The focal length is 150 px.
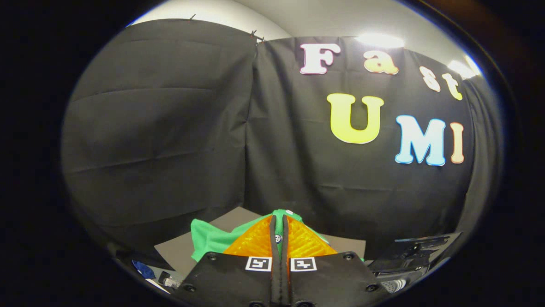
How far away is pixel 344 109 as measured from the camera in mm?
754

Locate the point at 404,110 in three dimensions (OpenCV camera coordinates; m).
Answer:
(0.739, -0.294, 0.577)

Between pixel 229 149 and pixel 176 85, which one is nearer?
pixel 176 85

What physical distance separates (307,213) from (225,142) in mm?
696

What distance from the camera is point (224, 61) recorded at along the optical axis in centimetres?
71.2

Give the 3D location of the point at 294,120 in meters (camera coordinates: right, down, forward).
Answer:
(0.126, -0.222, 0.850)

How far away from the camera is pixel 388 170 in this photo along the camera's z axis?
64.3cm

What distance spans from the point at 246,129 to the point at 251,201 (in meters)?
0.536

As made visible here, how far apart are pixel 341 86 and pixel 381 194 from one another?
758 mm

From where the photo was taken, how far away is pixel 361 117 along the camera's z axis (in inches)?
28.21

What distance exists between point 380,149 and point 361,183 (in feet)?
0.792

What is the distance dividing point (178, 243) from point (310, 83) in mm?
1032

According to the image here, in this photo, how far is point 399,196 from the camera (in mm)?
597

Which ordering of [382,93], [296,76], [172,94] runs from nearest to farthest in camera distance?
[172,94], [382,93], [296,76]

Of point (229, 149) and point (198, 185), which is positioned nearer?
point (198, 185)

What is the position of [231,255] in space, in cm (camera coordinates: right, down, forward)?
(-2.5, 6.8, 6.6)

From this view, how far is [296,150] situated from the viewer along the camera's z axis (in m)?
0.872

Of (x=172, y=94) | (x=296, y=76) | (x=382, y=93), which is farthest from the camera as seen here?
(x=296, y=76)

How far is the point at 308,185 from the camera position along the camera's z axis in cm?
85.8

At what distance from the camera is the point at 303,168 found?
34.06 inches

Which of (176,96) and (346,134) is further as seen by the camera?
(346,134)

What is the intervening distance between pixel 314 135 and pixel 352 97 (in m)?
0.354

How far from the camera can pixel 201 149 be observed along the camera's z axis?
2.372 ft
